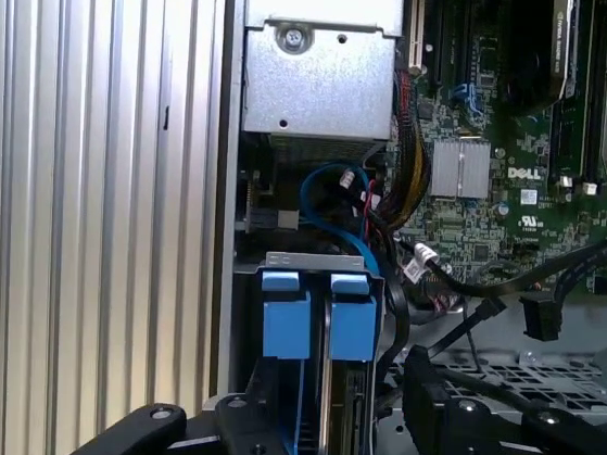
From the viewpoint of this photo, the spot at [136, 320] is 13 in away.
Of the pair the spot at [8, 238] and the spot at [334, 0], the one farther out is the spot at [8, 238].
From where the picture was taken, the disk at [342, 403] is about 8 in away.
The estimated depth of the spot at [50, 307] from the camera is 13 in.
